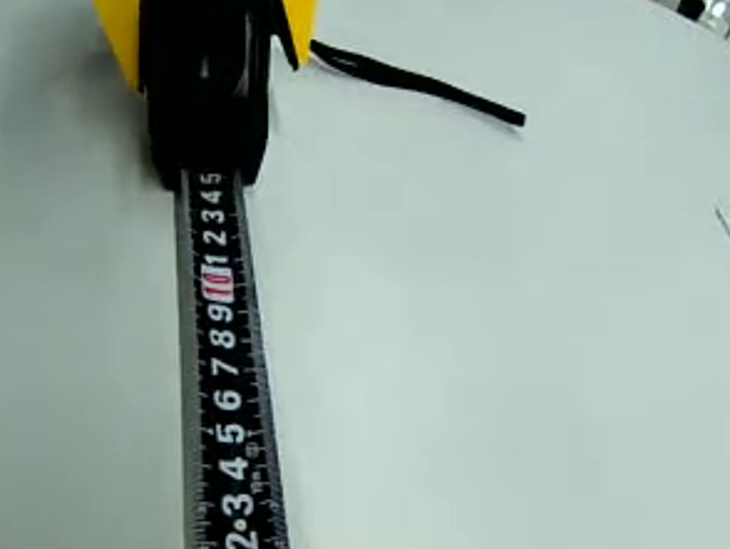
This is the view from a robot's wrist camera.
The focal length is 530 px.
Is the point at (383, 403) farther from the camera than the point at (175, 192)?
No
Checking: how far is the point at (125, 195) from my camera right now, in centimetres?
18.4
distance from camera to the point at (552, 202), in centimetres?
22.9
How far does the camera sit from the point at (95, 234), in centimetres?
17.0
